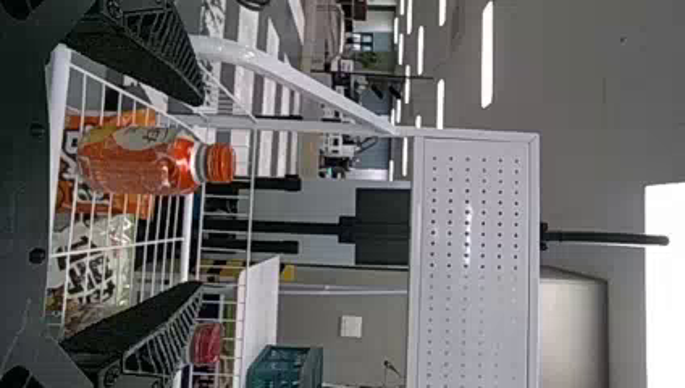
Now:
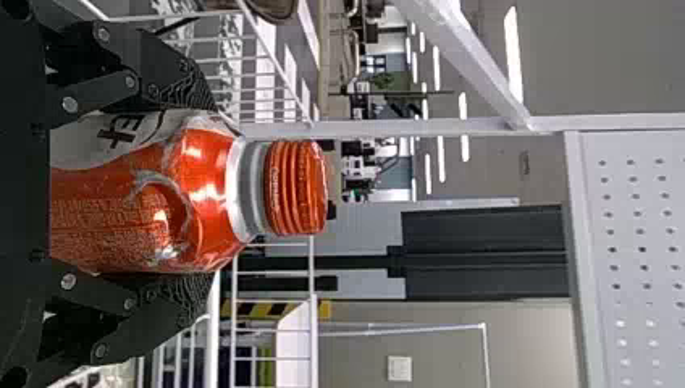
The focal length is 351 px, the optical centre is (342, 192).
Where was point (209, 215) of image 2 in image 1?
[183, 170]
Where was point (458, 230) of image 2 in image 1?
[402, 206]
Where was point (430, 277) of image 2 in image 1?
[375, 244]
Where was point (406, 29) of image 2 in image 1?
[395, 9]
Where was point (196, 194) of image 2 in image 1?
[178, 162]
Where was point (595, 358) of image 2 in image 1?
[415, 273]
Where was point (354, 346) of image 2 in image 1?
[313, 305]
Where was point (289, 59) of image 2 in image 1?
[273, 34]
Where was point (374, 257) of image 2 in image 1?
[328, 225]
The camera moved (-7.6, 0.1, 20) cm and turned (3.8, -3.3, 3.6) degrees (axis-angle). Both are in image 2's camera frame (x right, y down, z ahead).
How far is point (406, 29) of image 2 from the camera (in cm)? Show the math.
In image 1: (395, 9)
Lens distortion: small
Corrected for the turn = (395, 9) rotated by (-3.8, 3.3, -3.6) degrees = (403, 33)
Shift in y = 33 − 29 = 4 px, too small to triangulate
Estimated depth ≈ 975.7 cm
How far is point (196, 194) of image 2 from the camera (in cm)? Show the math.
In image 1: (178, 162)
Lens distortion: small
Corrected for the turn = (178, 162) rotated by (-3.8, 3.3, -3.6) degrees = (202, 195)
Shift in x = 202 − 196 = 6 px, too small to triangulate
Estimated depth ≈ 11.7 cm
